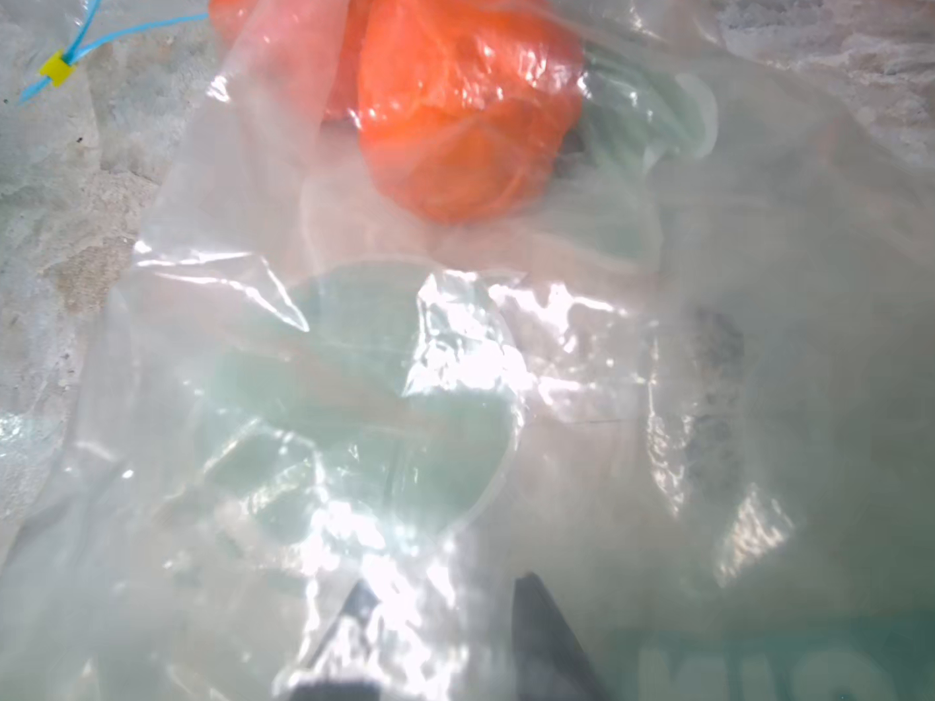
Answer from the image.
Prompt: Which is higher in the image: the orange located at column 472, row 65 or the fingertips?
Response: The orange located at column 472, row 65

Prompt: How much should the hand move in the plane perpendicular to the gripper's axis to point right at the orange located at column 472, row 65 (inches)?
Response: Right 0.3 inches and up 3.9 inches

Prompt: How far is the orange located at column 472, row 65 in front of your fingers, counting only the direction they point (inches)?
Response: 3.2 inches

